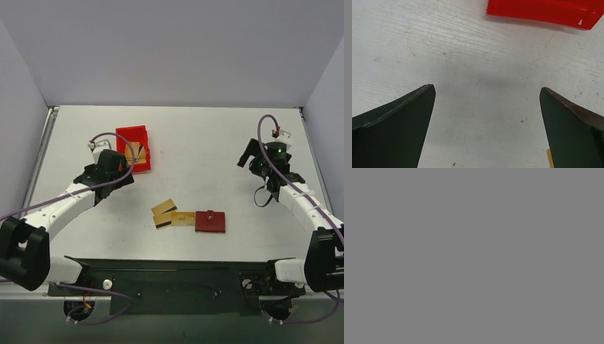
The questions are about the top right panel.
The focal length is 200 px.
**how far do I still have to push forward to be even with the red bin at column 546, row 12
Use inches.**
3.8 inches

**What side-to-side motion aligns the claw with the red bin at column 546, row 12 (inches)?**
right by 2.3 inches

